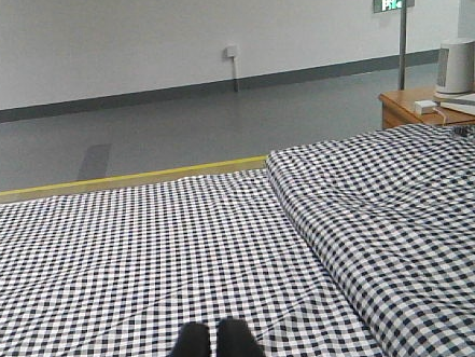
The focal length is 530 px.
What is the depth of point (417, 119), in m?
1.752
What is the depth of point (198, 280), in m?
1.011
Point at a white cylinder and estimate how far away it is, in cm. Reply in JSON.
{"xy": [456, 55], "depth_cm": 184.2}
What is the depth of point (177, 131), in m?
3.878
